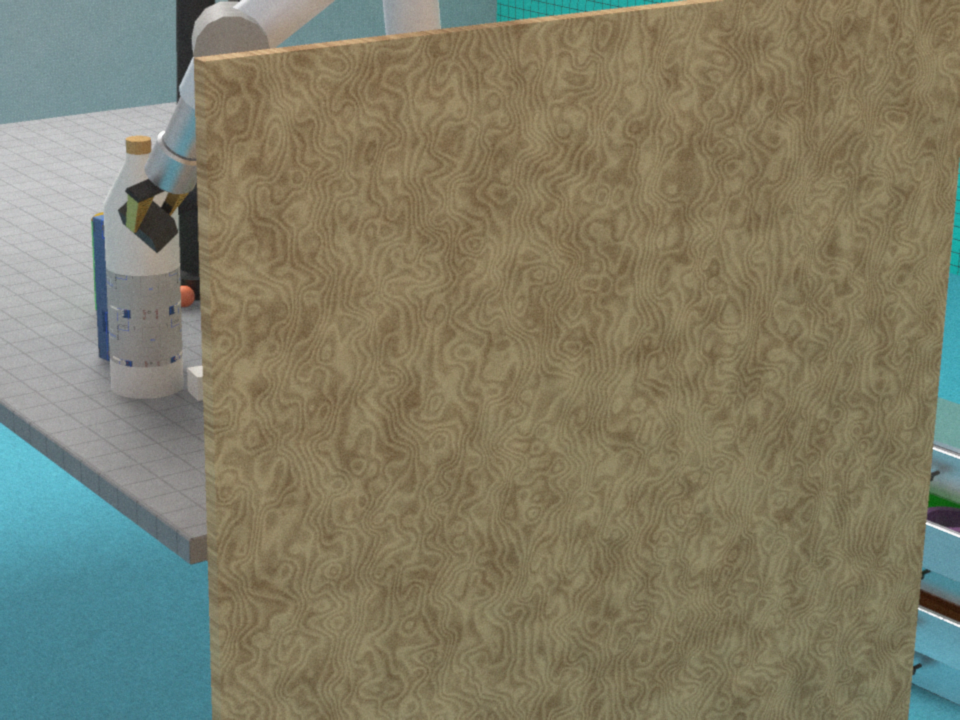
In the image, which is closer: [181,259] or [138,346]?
[138,346]

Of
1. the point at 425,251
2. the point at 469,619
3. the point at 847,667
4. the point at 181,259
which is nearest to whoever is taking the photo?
the point at 425,251

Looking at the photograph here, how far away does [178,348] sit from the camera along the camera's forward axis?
2.645 metres

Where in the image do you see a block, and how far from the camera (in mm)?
(154, 226), 2352 mm

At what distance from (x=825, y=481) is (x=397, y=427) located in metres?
0.659

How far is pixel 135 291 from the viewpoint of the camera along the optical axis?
8.498ft

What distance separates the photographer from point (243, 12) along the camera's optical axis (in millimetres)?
2217

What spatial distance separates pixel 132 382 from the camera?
2.630 meters

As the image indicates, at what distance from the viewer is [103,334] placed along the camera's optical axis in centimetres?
275.3

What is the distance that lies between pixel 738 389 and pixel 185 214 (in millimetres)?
859

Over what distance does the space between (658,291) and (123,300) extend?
0.647 m

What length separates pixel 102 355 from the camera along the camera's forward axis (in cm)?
276.5

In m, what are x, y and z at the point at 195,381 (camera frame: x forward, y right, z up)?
(2.630, -0.343, -0.026)

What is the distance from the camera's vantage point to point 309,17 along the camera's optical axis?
7.387 ft

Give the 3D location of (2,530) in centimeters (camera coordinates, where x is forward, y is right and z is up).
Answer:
(443.8, -97.1, -34.7)

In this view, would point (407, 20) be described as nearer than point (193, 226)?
Yes

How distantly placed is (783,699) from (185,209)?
1031 mm

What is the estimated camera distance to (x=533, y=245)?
7.551 ft
